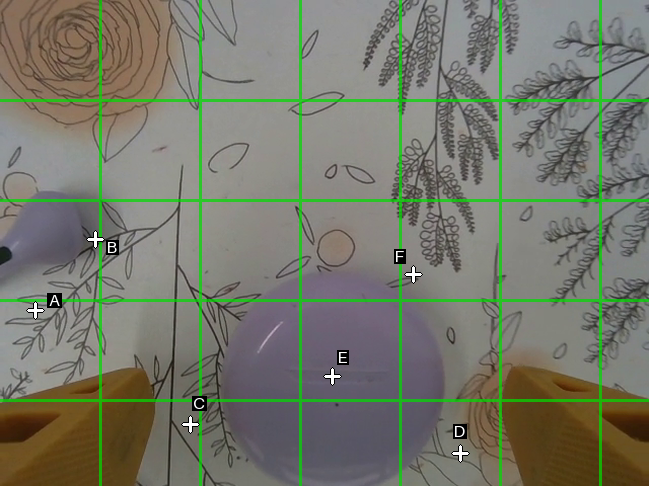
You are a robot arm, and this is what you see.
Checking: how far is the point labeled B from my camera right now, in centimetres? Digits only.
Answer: 9.6
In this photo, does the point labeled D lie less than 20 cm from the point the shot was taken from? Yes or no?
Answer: yes
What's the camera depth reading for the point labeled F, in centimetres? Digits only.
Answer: 10.1
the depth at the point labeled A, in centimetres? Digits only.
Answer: 9.7
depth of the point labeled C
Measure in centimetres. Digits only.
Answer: 10.2
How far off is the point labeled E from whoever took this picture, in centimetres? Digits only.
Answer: 8.3
